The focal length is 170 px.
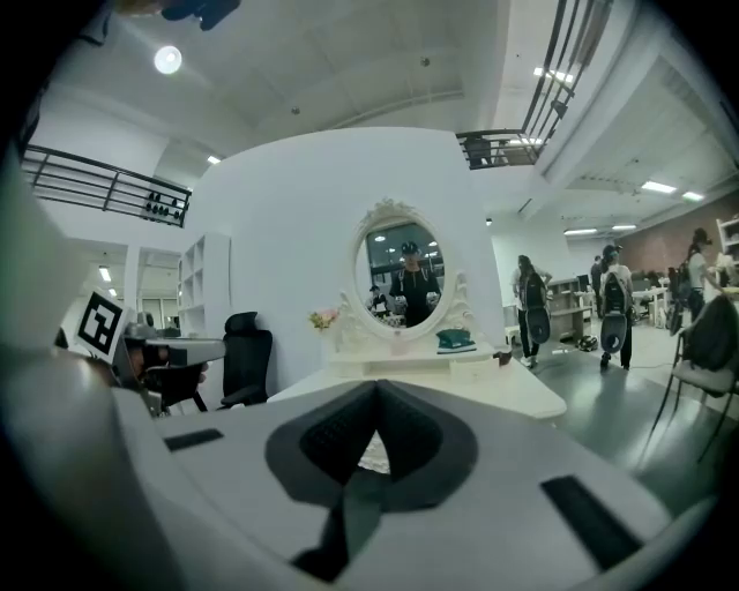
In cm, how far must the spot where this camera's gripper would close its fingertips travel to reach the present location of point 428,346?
72.9

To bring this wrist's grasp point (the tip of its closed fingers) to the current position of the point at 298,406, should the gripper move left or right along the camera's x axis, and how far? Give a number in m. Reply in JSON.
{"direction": "left", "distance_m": 0.028}

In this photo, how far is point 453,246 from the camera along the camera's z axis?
762 millimetres

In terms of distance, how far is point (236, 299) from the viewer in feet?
4.26

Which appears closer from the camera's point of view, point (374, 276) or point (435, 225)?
point (435, 225)

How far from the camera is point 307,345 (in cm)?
102.1

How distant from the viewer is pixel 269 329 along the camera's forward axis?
1133 mm

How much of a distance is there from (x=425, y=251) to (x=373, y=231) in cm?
29.7

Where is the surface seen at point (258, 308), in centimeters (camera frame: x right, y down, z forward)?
(-87.8, 11.5, 118.2)

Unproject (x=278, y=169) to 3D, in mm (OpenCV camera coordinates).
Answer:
(-822, -1085, 1213)

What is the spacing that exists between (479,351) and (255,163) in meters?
2.41

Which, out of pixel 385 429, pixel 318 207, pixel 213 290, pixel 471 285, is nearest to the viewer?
pixel 385 429

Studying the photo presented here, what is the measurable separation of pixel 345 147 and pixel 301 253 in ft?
2.64

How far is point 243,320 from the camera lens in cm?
109.8

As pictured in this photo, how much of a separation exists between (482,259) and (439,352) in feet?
1.55

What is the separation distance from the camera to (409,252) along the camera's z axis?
2.860ft

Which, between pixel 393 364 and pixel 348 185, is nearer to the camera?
pixel 393 364

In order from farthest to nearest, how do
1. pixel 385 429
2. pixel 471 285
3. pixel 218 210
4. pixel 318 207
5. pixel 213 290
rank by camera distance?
pixel 218 210 > pixel 213 290 > pixel 318 207 > pixel 471 285 > pixel 385 429

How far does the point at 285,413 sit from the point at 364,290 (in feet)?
2.85

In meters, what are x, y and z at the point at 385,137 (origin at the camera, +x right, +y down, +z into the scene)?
(0.075, -1.008, 0.902)

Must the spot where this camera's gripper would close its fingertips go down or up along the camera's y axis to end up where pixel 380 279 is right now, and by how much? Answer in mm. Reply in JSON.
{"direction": "up", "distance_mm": 126}

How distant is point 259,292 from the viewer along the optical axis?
1.19 metres

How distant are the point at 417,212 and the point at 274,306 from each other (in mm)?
1080

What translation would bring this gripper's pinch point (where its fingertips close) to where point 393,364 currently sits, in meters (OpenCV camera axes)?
(0.095, 0.264, 0.640)

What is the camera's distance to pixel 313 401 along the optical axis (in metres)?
0.07

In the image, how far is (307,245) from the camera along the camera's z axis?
1028 mm

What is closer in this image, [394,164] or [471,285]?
[471,285]
